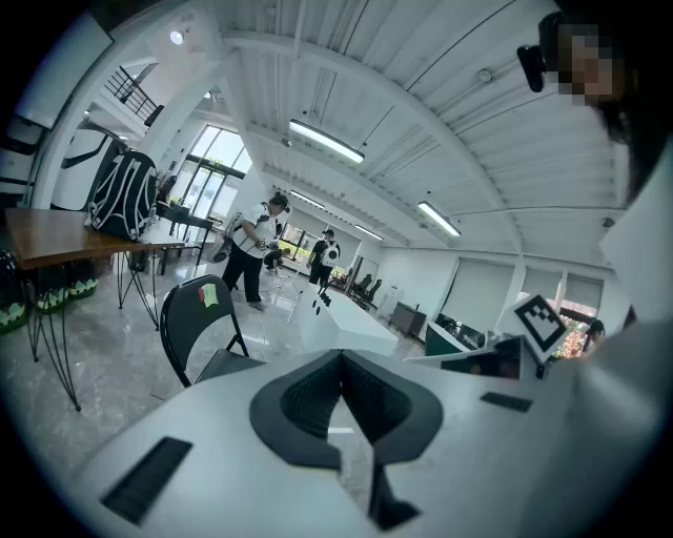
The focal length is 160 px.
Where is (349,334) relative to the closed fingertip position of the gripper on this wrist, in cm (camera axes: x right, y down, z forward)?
(7.5, 47.5, 114.8)

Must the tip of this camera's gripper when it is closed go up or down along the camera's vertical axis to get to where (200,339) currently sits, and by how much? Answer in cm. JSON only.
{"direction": "down", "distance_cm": 52.9}

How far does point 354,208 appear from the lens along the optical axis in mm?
4923

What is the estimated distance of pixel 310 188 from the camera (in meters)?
4.51

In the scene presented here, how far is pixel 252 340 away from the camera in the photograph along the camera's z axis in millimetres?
1394

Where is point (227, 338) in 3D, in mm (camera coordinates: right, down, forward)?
(-1039, 635, 1234)

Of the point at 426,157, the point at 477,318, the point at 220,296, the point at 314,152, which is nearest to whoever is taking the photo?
the point at 220,296

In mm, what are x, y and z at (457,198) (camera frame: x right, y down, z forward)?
(2079, -1282, 2275)

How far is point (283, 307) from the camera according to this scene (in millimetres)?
2584

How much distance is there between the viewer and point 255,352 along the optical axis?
4.135 feet

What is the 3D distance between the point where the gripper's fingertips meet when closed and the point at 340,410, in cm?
140.9

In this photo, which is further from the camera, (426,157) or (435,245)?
(435,245)

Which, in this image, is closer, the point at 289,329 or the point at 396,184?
the point at 289,329

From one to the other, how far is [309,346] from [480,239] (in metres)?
4.20

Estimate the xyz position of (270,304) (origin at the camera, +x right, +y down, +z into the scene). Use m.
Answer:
(-1.127, 0.550, 2.459)

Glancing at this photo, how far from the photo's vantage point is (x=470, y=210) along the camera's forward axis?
2.36m

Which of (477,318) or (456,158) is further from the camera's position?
(477,318)

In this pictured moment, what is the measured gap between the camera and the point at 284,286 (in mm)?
3811

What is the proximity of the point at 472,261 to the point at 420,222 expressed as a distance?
6.387 ft

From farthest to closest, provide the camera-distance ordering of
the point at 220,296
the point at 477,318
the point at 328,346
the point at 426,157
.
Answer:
the point at 477,318 > the point at 426,157 > the point at 328,346 > the point at 220,296

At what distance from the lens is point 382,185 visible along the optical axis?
3.09m

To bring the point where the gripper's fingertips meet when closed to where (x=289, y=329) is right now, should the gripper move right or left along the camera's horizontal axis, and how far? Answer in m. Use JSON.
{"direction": "left", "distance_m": 0.662}

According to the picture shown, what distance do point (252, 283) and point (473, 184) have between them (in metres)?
3.53

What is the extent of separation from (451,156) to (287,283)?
14.163ft

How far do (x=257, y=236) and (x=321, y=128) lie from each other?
6.661ft

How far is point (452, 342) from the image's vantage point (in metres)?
2.60

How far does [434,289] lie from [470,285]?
988mm
